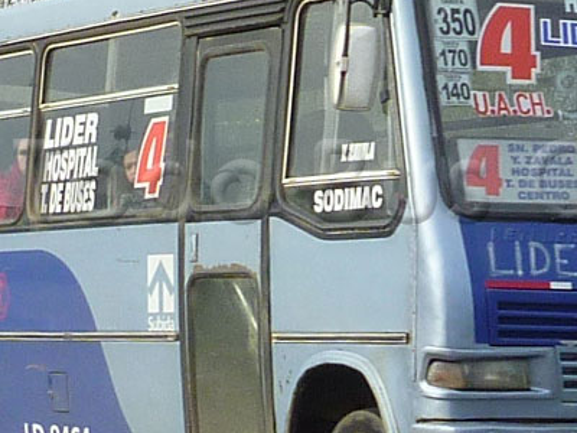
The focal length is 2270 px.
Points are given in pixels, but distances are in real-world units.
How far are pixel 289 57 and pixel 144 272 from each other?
160 centimetres

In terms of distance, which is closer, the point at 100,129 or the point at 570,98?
the point at 570,98

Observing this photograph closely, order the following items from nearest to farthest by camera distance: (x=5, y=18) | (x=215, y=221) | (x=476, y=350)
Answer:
(x=476, y=350)
(x=215, y=221)
(x=5, y=18)

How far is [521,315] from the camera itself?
9145 millimetres

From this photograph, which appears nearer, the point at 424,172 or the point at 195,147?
the point at 424,172

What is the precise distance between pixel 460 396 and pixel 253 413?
1593 mm

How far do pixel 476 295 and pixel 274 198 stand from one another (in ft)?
4.87

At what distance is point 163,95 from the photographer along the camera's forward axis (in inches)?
447

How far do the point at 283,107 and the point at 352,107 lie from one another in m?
0.74

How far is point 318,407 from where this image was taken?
10135mm

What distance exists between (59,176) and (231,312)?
81.5 inches

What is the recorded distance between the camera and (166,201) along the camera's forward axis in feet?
36.7

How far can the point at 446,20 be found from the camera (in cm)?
957

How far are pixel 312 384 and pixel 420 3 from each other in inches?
69.7

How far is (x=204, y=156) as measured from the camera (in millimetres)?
10940

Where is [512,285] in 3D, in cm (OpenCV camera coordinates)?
(91, 28, 916)

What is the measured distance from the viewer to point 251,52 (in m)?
10.7

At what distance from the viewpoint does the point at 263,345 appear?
10.3 m

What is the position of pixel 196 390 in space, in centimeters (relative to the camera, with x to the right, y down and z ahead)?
(-43, 82, 1081)

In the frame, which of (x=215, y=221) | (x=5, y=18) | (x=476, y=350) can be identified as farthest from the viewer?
(x=5, y=18)

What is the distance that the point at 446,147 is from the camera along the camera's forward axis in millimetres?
9327

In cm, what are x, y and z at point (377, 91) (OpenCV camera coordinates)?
(37, -53, 959)
